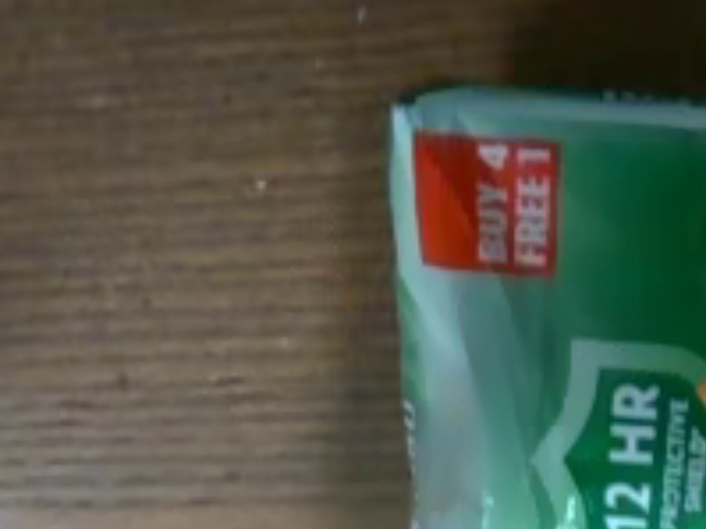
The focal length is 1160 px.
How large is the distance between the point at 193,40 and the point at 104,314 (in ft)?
0.11

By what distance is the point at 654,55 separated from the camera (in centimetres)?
12.0

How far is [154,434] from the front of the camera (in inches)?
5.70

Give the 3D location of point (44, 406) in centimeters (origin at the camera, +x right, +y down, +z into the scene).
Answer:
(-3.6, 1.7, 14.7)

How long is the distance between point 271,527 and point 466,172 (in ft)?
0.21

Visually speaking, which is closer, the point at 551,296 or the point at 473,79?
the point at 551,296

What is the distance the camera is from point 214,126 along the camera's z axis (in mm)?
134

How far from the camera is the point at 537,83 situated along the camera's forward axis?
123 millimetres

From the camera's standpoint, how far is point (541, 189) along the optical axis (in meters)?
0.10

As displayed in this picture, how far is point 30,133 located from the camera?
0.456 ft

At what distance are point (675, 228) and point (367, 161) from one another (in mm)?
44

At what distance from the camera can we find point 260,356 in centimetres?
13.9

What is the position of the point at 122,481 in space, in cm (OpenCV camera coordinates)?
(-2.7, 2.7, 14.7)

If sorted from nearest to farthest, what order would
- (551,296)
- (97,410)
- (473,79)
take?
(551,296)
(473,79)
(97,410)

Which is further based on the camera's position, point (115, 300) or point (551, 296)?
point (115, 300)

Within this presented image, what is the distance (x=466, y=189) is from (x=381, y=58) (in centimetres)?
3.4

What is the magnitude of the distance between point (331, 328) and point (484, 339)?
40mm

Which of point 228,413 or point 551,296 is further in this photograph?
point 228,413

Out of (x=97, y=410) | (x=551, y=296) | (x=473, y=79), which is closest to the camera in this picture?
(x=551, y=296)

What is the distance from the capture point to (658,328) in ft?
0.31

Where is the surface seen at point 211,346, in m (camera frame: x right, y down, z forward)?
(-0.016, 0.010, 0.140)

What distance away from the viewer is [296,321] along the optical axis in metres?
0.14
